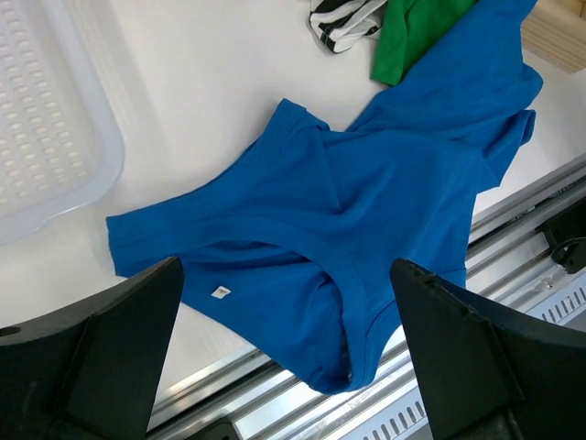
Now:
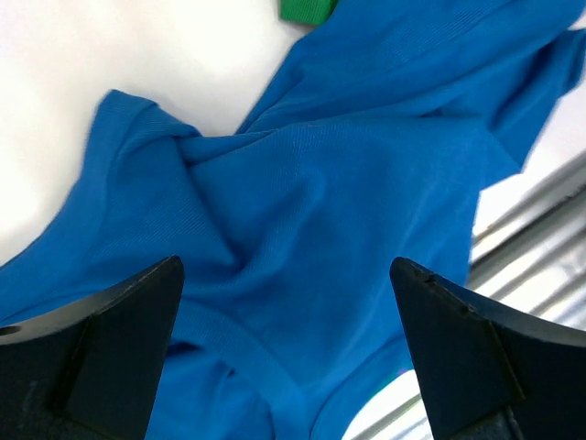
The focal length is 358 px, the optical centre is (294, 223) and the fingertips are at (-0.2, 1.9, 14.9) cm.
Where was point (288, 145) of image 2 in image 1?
[380, 142]
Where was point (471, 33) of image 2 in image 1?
[475, 102]
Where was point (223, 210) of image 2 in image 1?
[337, 175]
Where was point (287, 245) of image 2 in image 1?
[370, 201]
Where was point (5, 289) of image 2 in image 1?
[196, 202]
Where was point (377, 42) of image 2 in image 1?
[427, 99]
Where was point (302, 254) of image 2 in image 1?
[376, 210]
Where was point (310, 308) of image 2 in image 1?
[378, 244]
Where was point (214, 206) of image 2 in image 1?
[333, 171]
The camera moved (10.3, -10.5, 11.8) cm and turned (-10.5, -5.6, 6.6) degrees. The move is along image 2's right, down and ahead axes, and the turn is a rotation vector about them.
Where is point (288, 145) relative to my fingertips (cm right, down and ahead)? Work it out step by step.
Same point in image 1: (380, 142)
Lens distortion: small
Without the rotation = (380, 142) rotated by (10.5, 5.6, -6.6) degrees = (410, 53)
Disparity in x = 410 - 288 = 122 px
Pixels from centre = 410 - 294 = 116 px
Depth = (focal length * move right - pixels from centre * move ahead) / disparity = (358 * 10.3 - 116 * 11.8) / 122 = (3687.4 - 1368.8) / 122 = 2318.6 / 122 = 19.0 cm
Right of the camera = (x - centre x) * depth / focal length = (288 - 294) * 19.0 / 358 = -0.3 cm
Down from the camera = (y - centre y) * depth / focal length = (145 - 223) * 19.0 / 358 = -4.1 cm
From the fingertips = (right, down, depth) - fingertips = (-0.3, -4.1, 19.0) - (-0.2, 1.9, 14.9) = (-0.1, -6.0, 4.1) cm
Would the fingertips close on that exact spot? no
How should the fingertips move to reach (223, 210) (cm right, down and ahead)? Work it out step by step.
Same point in image 1: (337, 175)
Lens distortion: small
Without the rotation = (337, 175) rotated by (10.5, 5.6, -6.6) degrees = (366, 97)
Disparity in x = 366 - 223 = 143 px
Pixels from centre = 366 - 294 = 72 px
Depth = (focal length * move right - pixels from centre * move ahead) / disparity = (358 * 10.3 - 72 * 11.8) / 143 = (3687.4 - 849.6) / 143 = 2837.8 / 143 = 19.8 cm
Right of the camera = (x - centre x) * depth / focal length = (223 - 294) * 19.8 / 358 = -3.9 cm
Down from the camera = (y - centre y) * depth / focal length = (210 - 223) * 19.8 / 358 = -0.7 cm
From the fingertips = (right, down, depth) - fingertips = (-3.9, -0.7, 19.8) - (-0.2, 1.9, 14.9) = (-3.7, -2.6, 4.9) cm
Would the fingertips close on that exact spot? no
